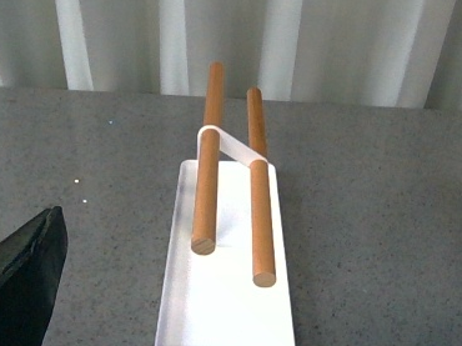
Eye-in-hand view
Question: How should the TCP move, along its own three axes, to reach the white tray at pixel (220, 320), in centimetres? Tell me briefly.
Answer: 1.0 cm left, 26.0 cm down and 18.5 cm forward to get there.

